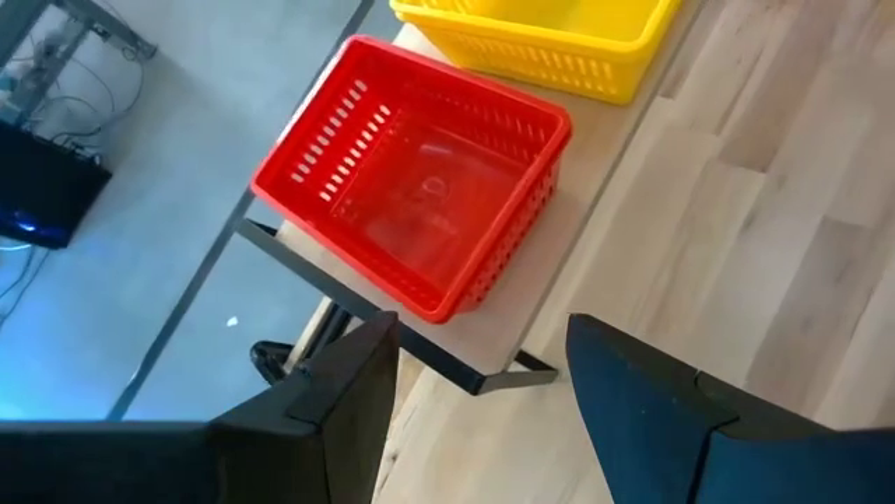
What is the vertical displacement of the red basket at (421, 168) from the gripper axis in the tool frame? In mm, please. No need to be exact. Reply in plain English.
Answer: Nudge it 8 mm up.
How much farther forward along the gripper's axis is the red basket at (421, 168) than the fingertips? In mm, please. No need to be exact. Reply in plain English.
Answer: Roughly 203 mm.
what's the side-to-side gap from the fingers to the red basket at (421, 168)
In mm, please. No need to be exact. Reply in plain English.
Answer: Estimate: 30 mm to the left.
